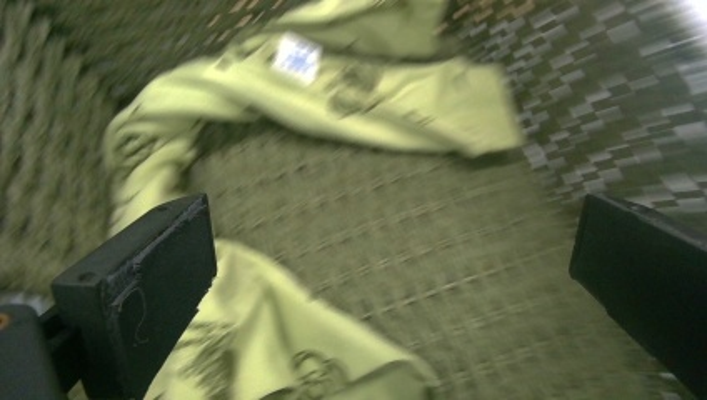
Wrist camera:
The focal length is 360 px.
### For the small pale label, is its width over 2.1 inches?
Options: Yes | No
No

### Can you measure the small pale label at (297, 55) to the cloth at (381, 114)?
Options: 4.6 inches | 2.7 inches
2.7 inches

